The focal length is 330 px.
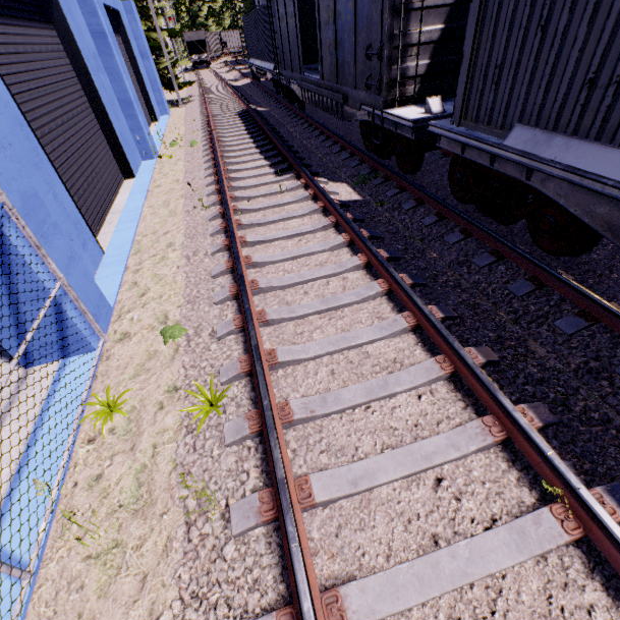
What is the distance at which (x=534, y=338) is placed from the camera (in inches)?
155

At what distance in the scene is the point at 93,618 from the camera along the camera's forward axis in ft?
7.92

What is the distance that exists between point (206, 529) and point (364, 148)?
33.9ft

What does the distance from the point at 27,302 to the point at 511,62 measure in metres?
6.78

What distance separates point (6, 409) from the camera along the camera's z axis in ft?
12.7

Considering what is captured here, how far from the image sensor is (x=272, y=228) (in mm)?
6636

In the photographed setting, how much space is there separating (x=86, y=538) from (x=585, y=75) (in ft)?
21.9

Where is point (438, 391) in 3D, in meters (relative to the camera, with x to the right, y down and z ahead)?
(1.35, 0.85, 3.44)

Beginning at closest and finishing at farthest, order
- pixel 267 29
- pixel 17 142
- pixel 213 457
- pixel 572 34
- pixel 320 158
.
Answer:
pixel 213 457 < pixel 572 34 < pixel 17 142 < pixel 320 158 < pixel 267 29

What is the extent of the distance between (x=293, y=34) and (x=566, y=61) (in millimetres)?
11165

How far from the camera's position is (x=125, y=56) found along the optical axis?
50.3 feet

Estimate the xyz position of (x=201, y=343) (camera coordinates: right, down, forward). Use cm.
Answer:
(-147, 45, 439)

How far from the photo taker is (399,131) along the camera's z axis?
6871 millimetres

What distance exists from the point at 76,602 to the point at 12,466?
163 centimetres

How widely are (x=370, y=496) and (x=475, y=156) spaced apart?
5149 mm

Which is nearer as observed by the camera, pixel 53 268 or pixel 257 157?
pixel 53 268

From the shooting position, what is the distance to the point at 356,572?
2.38 m

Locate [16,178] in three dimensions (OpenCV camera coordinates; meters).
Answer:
(-3.30, -1.48, 3.65)

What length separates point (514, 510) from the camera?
2.57 m

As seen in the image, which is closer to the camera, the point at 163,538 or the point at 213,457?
the point at 163,538

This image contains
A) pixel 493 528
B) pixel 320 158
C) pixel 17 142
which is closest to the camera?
pixel 493 528

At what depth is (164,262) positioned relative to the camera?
6.24 meters

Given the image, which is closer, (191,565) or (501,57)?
(191,565)
